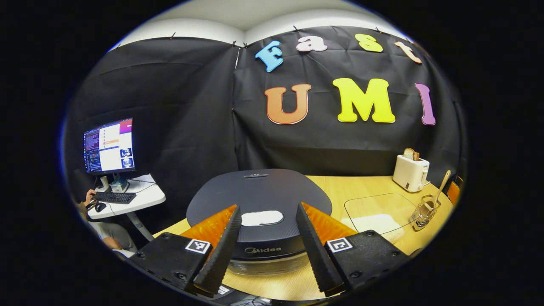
**How far does the wooden table at 340,187 lie from the point of view of this shot in metres?**
I'd estimate 0.550 m.

**How far does the rice cooker at 259,193 lie from the point of view of this shot in metres?**
I'd estimate 0.216 m.

**How far does the white button at 262,218 lie from the point of view of this shot in metres?**
I'd estimate 0.149 m.

**How far does the container at 374,216 lie from the point of view of this shot in metres?**
I'd estimate 0.285 m.

